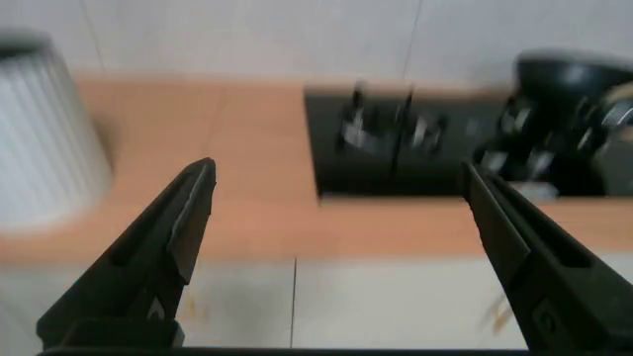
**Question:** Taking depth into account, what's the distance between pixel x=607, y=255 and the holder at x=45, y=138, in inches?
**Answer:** 30.0

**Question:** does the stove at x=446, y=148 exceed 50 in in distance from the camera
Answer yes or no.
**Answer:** No.

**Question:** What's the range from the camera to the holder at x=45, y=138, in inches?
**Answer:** 14.1

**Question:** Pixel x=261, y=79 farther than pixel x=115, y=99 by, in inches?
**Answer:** 4.6

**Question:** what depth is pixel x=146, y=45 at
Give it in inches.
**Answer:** 31.6

